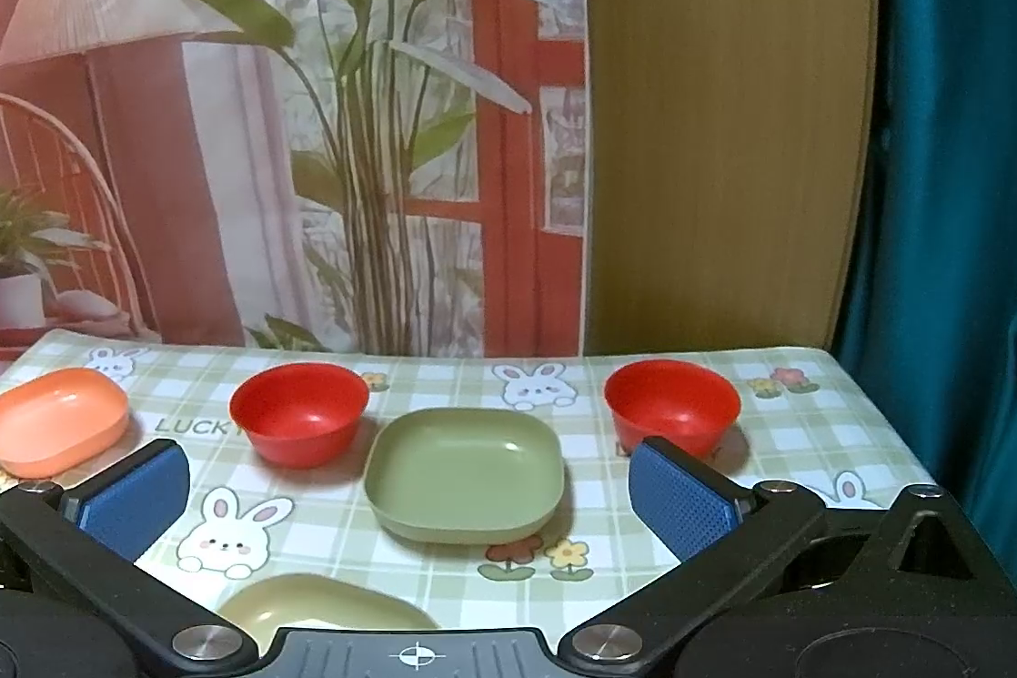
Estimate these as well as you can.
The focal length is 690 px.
> Which side edge of the image, left or right, would the orange plate seen at (54, 421) reach if pushed sideways along the longest route out?
right
> With col = int(2 * x / width), which index would the orange plate seen at (54, 421) get, column 1 or column 0?
column 0
